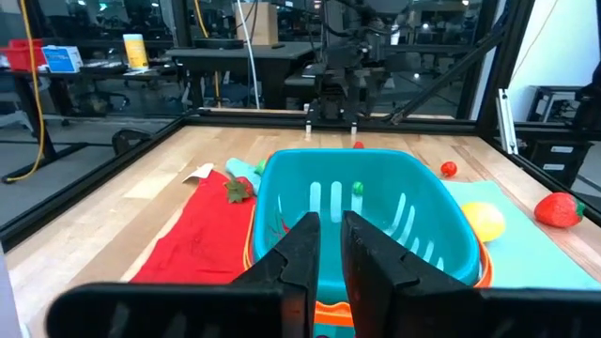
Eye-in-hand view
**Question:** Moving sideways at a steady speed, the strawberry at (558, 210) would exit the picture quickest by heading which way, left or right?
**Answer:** Right.

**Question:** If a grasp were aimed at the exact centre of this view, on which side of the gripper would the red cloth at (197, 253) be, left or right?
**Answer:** Left.

